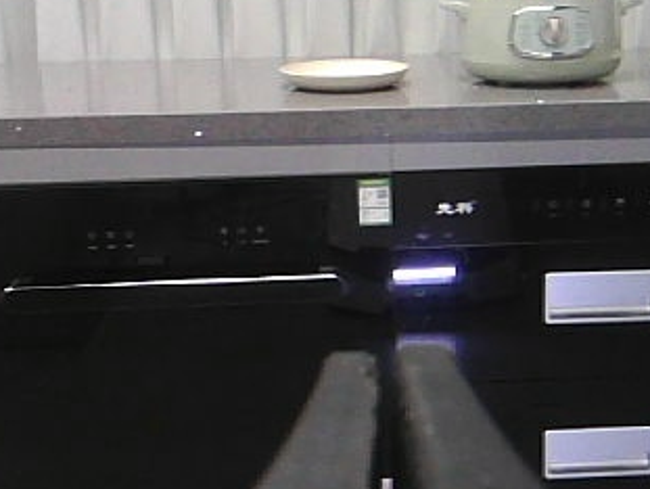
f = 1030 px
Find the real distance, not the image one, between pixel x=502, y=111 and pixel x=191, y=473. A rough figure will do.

0.7 m

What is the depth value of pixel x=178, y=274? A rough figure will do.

1.4 m

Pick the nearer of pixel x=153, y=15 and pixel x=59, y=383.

pixel x=59, y=383

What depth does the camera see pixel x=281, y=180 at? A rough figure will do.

1.4 m

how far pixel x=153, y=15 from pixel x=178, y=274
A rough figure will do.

0.7 m

